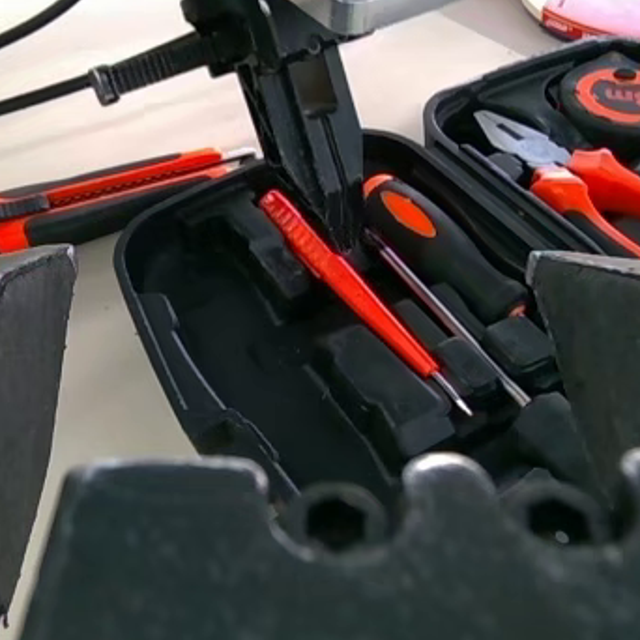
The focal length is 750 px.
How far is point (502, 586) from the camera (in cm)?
4.6
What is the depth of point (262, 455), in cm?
21.5
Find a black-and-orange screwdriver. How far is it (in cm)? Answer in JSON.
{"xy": [332, 270], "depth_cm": 26.0}
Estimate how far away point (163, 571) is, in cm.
4.8
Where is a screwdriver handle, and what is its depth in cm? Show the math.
Pixel: (423, 234)
Endpoints: (418, 274), (461, 230)
Span in pixels = √((461 − 418)² + (274 − 230)²) = 62 px
Actual span ≈ 2.2 cm
Distance from the camera = focal length × actual span / span in pixels = 750 × 2.2 / 62 = 26.6 cm
